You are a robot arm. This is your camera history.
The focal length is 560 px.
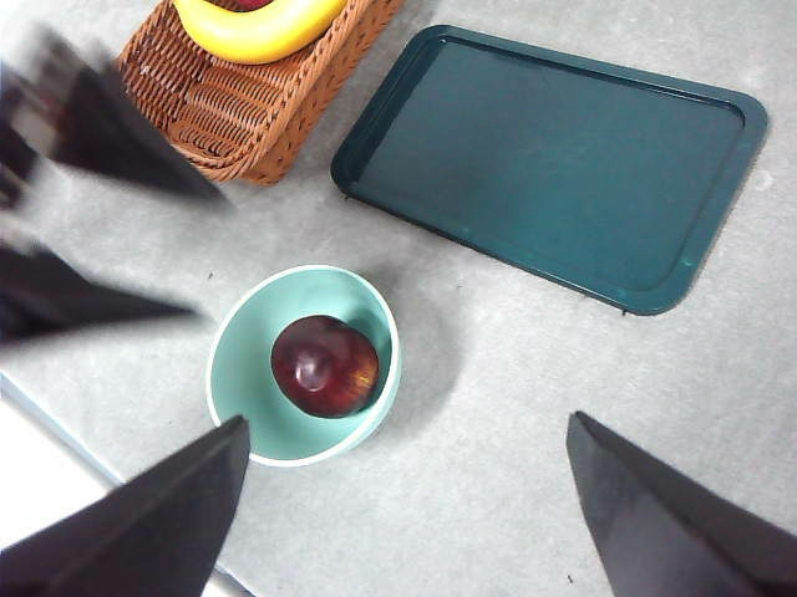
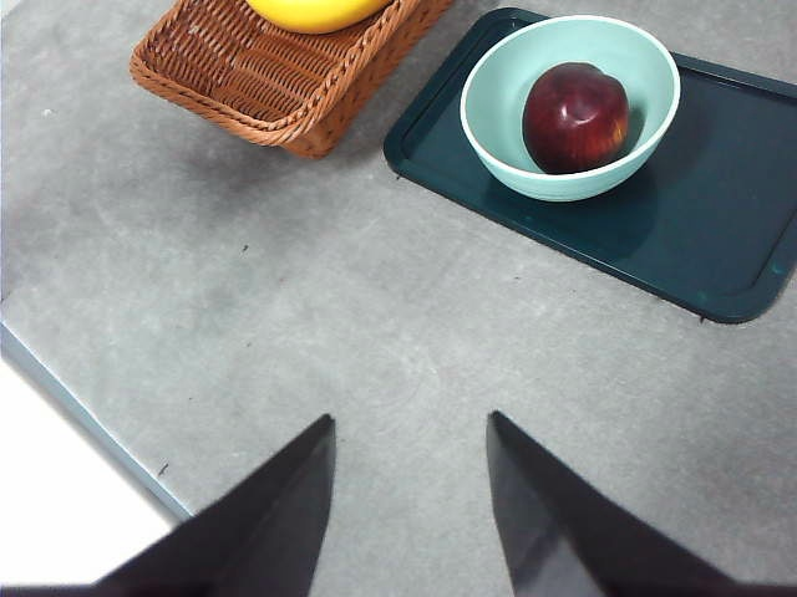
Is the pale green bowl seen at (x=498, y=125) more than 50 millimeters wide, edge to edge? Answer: yes
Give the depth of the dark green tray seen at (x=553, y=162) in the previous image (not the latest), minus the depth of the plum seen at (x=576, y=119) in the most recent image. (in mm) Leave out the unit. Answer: 70
